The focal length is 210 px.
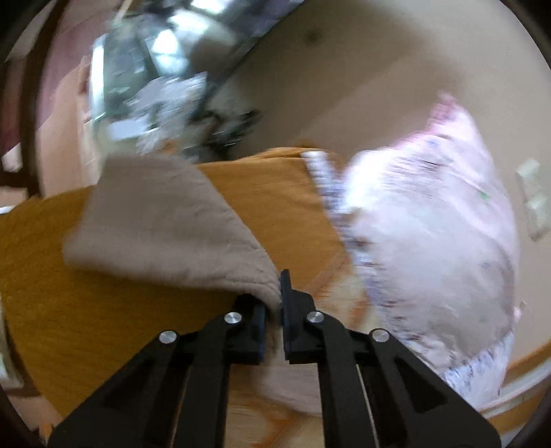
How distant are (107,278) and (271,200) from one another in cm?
19.6

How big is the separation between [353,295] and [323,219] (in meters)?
0.127

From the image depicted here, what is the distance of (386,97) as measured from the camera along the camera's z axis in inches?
14.31

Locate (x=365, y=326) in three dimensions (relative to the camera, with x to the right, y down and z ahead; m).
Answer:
(0.142, 0.159, 0.281)

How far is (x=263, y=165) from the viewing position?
275 mm

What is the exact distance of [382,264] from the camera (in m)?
0.302

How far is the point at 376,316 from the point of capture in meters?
0.318

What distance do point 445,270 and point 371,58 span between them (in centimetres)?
45.9

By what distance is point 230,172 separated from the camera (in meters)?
0.227

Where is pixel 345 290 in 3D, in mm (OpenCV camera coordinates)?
(103, 94, 284)

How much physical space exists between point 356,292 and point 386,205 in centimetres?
14.2

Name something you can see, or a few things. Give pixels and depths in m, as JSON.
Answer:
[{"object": "beige knit sweater", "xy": [165, 220], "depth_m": 0.103}]

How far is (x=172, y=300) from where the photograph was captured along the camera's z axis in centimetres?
12.9

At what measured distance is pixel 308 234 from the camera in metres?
0.275

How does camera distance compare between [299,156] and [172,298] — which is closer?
[172,298]

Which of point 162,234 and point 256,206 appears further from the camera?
point 256,206

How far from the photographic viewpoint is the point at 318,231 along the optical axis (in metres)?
0.297

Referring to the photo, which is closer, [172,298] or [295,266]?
[172,298]
